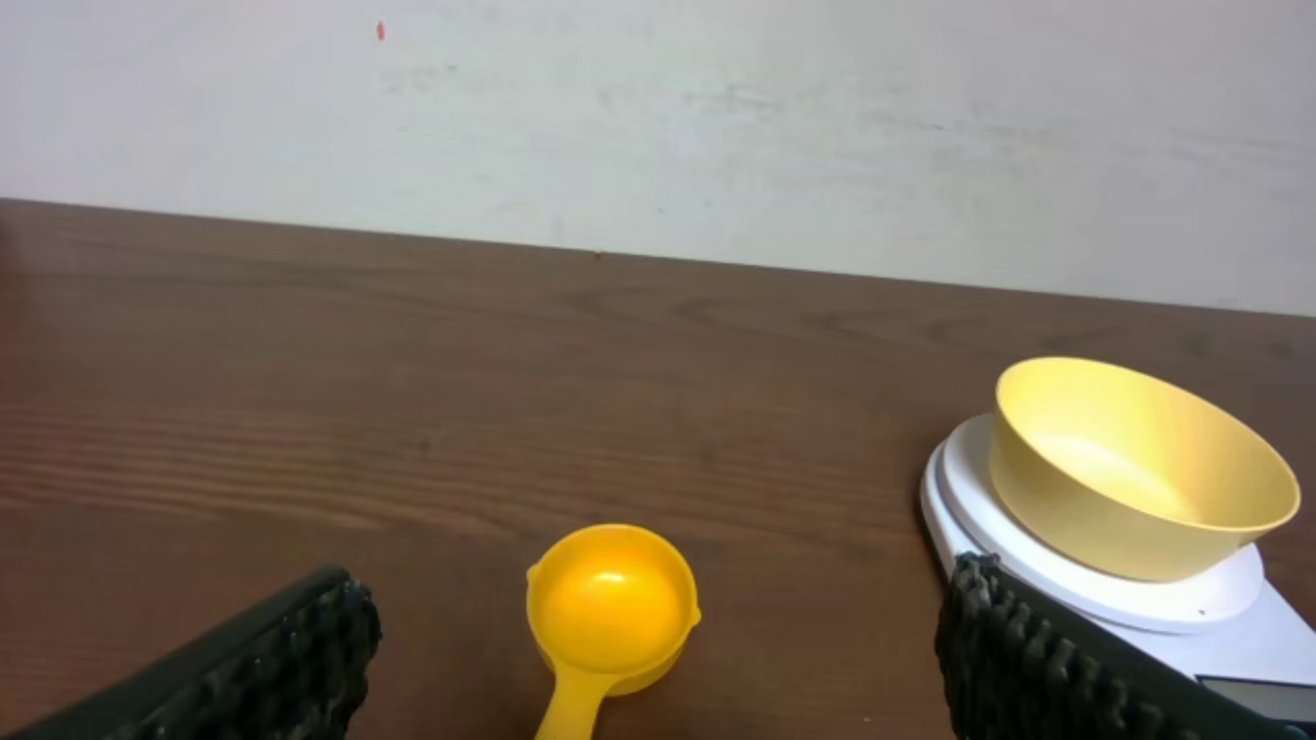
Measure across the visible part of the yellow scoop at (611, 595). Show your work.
Actual size ≈ 6.7 cm
Edge pixels: (606, 524), (620, 694)
Size in the image = √((620 - 606)² + (694 - 524)²) = 171 px
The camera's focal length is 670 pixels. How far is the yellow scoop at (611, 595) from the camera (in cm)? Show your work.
Depth = focal length · actual size / size in the image = 670 · 6.7 / 171 = 26.3 cm
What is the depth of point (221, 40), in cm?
51.1
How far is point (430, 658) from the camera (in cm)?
26.0
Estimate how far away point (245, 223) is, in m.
0.587
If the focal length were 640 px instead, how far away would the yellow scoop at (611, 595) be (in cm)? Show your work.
Depth = focal length · actual size / size in the image = 640 · 6.7 / 171 = 25.1 cm
